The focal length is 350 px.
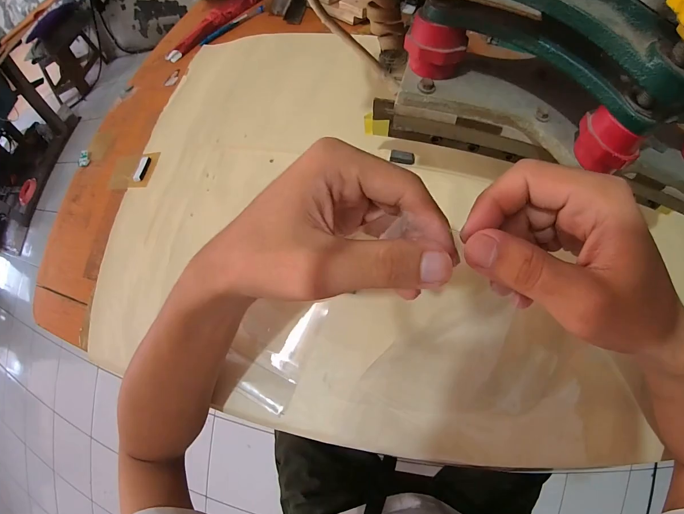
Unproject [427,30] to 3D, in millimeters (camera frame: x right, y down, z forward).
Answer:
(42, -134, 172)

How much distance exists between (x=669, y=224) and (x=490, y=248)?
0.36 m

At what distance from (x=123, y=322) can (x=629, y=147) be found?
0.43 m

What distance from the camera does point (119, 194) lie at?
37.3 cm

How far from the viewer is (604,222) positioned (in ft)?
0.36

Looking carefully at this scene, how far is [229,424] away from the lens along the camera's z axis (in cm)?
110.2

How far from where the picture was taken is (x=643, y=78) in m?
0.10

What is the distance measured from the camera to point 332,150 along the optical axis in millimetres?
151

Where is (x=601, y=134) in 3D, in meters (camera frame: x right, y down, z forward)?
(0.134, -0.072, 0.145)

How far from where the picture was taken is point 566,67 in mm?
141

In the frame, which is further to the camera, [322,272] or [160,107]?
[160,107]

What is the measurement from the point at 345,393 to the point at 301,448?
0.28 metres

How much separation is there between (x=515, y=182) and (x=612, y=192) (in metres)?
0.04

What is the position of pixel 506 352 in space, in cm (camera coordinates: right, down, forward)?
(13.2, 7.7, 25.7)

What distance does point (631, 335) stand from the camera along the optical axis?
10.4 cm

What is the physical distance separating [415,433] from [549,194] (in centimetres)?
21.0

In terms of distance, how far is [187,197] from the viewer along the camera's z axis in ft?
1.14

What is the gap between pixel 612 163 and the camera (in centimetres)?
14.7

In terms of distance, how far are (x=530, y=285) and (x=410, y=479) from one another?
51.1cm
